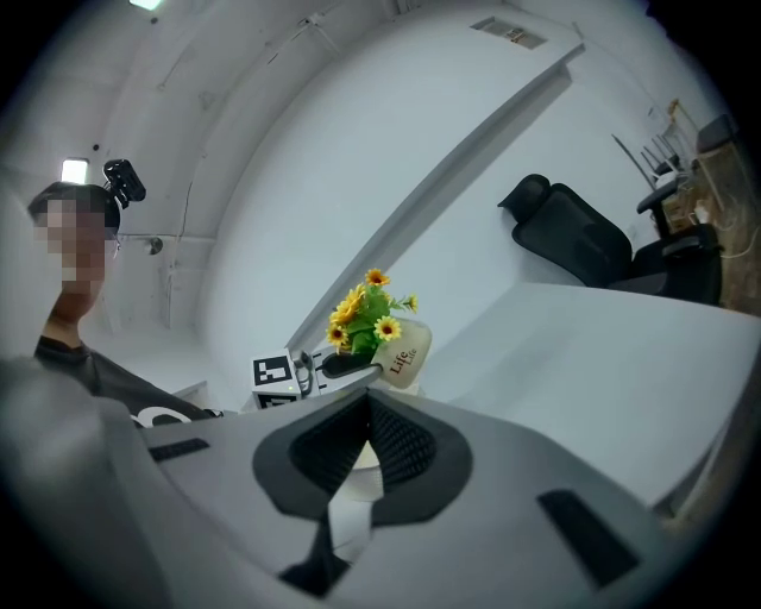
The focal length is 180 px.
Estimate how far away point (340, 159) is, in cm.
88.3
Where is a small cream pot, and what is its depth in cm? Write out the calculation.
Position in the image: (407, 347)
Edge pixels: (384, 342), (423, 362)
Size in the image = √((423 − 384)² + (362 − 342)²) = 44 px
Physical size ≈ 6.8 cm
Distance = focal length × physical size ÷ size in the image = 180 × 6.8 ÷ 44 = 27.8 cm
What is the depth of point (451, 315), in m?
0.917
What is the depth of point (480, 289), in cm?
85.1
